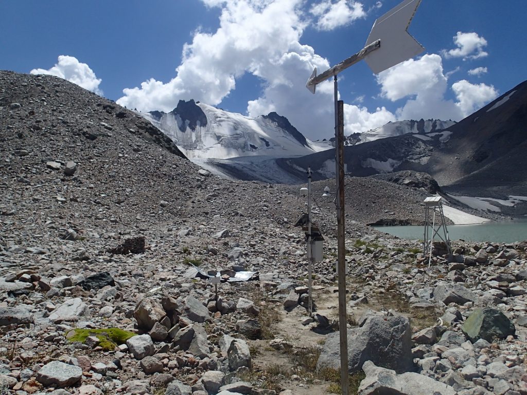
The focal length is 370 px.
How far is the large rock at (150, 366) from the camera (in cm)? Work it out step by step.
Endpoints: (139, 365), (163, 365)
Real span ≈ 32.3 cm
Apparent span = 163 − 139 = 24 px
Depth = focal length × real span / apparent span = 370 × 32.3 / 24 = 498.0 cm
